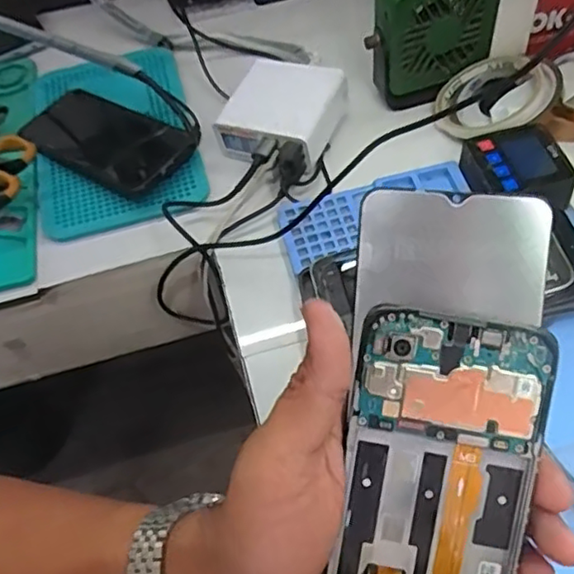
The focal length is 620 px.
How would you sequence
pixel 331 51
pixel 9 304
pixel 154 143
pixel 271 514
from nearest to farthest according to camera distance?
1. pixel 271 514
2. pixel 9 304
3. pixel 154 143
4. pixel 331 51

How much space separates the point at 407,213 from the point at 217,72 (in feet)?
1.56

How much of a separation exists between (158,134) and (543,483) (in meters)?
0.49

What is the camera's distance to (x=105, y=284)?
504 millimetres

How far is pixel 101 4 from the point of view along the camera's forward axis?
679 millimetres

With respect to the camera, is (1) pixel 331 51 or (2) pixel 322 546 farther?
(1) pixel 331 51

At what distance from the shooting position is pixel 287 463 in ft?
0.69

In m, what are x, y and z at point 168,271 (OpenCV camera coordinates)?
(-0.092, -0.010, 0.496)

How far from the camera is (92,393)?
135.1cm

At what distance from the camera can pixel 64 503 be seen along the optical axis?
31.7 centimetres

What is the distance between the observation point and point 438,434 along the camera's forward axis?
0.748ft

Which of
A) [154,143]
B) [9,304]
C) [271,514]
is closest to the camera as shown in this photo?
[271,514]

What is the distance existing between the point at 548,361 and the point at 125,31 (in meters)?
0.61

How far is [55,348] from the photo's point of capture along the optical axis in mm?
553

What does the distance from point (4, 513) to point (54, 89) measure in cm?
45.9

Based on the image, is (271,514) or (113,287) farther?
(113,287)

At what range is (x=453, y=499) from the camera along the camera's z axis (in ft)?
0.75

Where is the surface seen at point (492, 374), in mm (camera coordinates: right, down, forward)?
(76, 33, 223)

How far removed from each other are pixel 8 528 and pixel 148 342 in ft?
0.90

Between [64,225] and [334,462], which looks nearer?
[334,462]

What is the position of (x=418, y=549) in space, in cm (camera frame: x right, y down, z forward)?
(5.2, 10.3, 23.3)

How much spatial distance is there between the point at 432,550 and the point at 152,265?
0.34 metres

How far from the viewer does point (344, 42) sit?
715 mm
